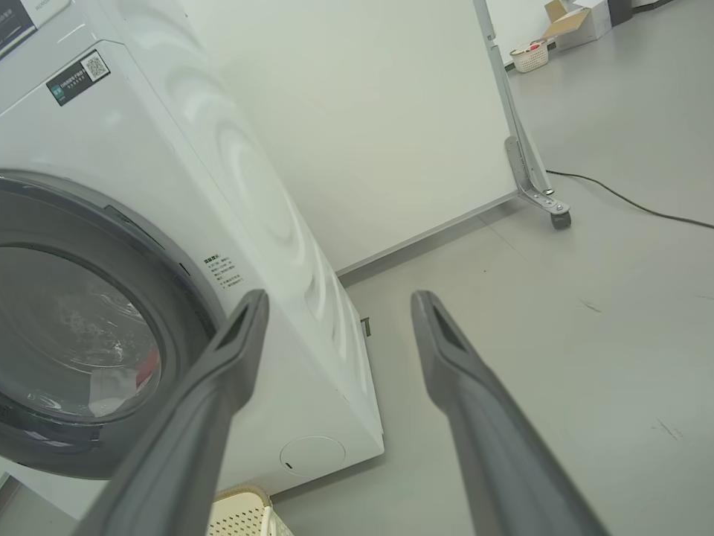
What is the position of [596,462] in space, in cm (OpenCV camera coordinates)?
(32.7, 26.5, 49.5)

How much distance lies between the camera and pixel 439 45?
861 millimetres

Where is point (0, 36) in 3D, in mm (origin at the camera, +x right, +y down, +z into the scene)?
(-329, -216, 309)

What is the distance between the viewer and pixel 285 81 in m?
0.863

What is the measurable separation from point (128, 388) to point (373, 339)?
0.580m

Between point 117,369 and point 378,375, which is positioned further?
point 378,375

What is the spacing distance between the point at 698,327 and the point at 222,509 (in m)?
0.820

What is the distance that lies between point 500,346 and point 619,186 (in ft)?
2.029

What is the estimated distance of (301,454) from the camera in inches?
23.49

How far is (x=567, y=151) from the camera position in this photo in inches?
53.06

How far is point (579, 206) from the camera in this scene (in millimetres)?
1030

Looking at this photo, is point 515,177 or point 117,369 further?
point 515,177

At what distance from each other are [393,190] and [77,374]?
0.826m

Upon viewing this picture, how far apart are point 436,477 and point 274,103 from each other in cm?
85.2

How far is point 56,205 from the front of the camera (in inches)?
13.59

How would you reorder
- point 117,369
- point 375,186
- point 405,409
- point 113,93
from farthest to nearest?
point 375,186 → point 405,409 → point 117,369 → point 113,93

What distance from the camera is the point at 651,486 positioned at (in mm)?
444

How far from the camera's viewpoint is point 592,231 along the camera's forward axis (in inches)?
36.31

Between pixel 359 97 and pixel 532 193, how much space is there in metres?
0.552

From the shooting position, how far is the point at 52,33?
0.315 metres

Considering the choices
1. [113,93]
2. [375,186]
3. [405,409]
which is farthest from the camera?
[375,186]

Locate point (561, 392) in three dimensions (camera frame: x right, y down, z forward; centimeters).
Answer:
(33.4, 20.4, 60.5)

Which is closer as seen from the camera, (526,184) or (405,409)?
(405,409)
